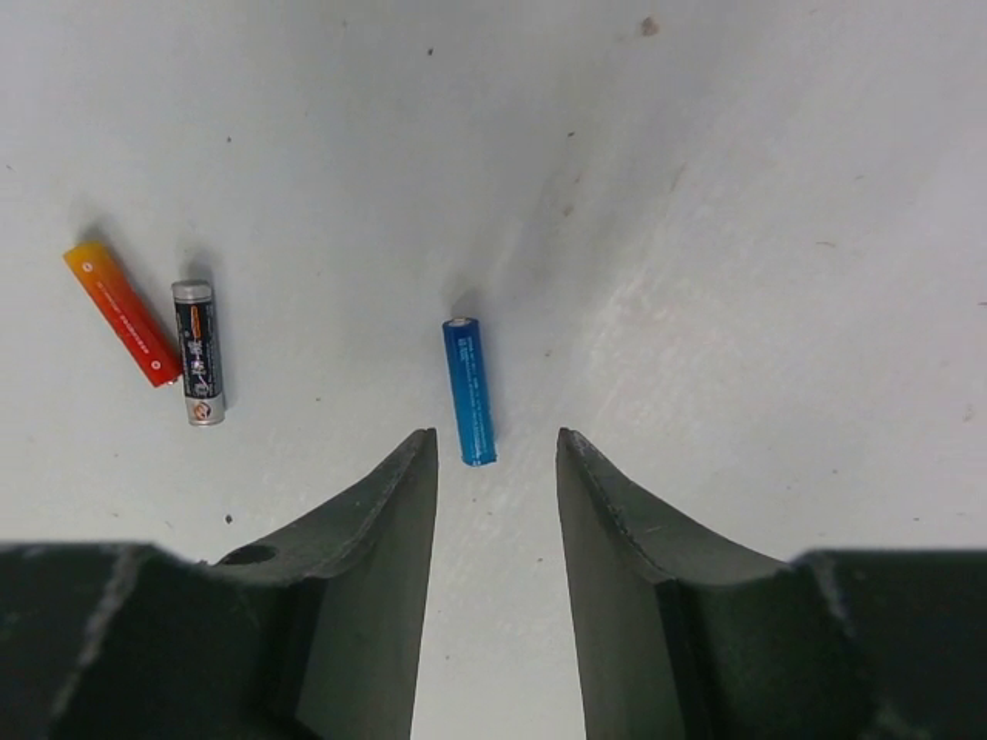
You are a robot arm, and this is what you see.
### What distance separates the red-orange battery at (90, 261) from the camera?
16.1 centimetres.

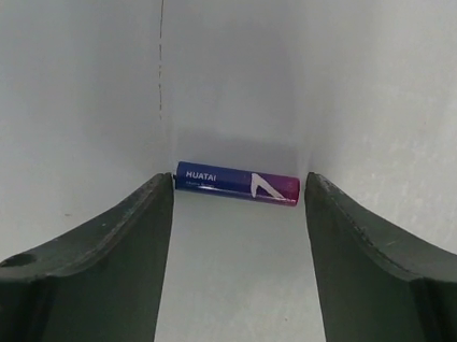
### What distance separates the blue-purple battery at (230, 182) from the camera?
14.8 centimetres.

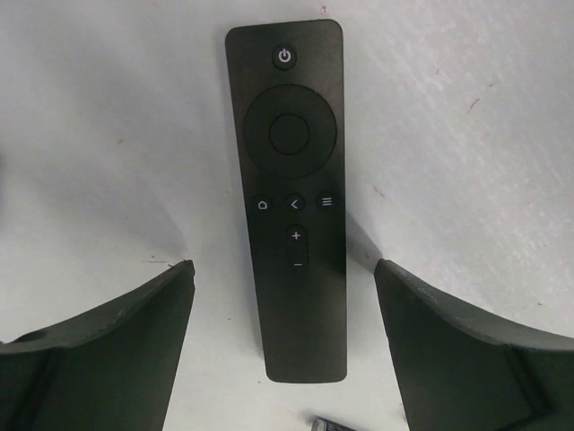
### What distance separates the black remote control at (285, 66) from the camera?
11.4 centimetres.

